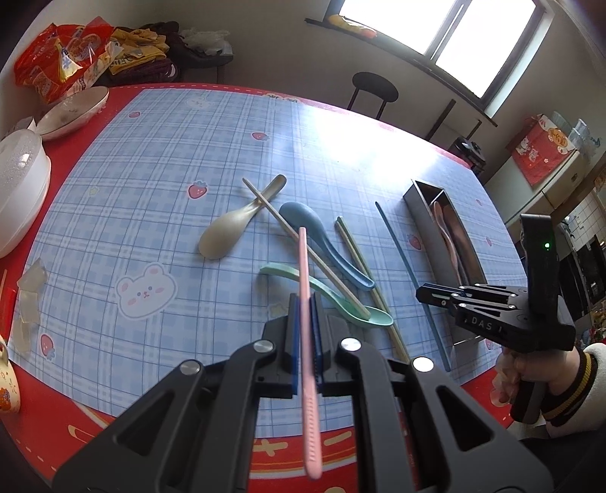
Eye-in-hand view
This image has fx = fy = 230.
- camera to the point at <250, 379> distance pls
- Approximately 0.060 m.
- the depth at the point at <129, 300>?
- Depth: 0.179 m.
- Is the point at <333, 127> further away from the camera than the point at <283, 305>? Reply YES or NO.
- YES
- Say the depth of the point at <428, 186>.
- It's roughly 0.384 m from the lens.
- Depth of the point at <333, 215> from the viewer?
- The depth is 0.317 m.
